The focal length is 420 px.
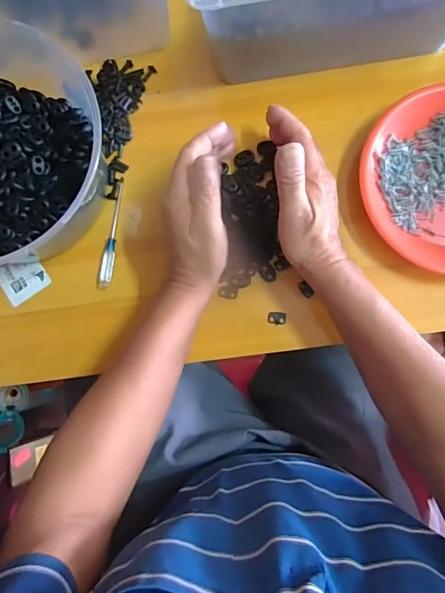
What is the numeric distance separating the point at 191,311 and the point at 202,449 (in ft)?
0.619

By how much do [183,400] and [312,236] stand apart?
0.875 ft

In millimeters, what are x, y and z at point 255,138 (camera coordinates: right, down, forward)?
(35, -170, 453)

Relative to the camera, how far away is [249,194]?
0.443 meters

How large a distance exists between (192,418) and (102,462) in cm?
18.0

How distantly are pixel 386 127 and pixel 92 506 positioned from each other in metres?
0.441

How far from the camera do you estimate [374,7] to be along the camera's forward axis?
37.6 centimetres

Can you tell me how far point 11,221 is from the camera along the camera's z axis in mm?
421

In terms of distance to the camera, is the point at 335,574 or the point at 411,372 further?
the point at 411,372

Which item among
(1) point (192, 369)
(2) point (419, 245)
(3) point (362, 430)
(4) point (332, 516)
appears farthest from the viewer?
(1) point (192, 369)

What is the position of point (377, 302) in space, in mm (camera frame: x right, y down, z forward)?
(134, 5, 363)

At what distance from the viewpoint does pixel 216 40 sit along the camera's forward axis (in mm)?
387

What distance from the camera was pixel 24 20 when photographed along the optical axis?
0.468 m

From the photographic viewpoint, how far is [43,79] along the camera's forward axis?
46.3 centimetres

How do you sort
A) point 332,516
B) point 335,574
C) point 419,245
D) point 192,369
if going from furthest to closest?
point 192,369 > point 419,245 > point 332,516 > point 335,574

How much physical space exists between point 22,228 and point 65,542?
288 millimetres

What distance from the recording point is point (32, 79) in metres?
0.463

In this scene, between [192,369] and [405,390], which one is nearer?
[405,390]

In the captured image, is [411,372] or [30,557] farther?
[411,372]

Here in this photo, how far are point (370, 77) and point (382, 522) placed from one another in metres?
0.445

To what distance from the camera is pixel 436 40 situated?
16.72 inches

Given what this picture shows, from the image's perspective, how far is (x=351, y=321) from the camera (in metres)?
0.372

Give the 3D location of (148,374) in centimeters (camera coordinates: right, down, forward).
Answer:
(-6.5, 6.9, 37.0)
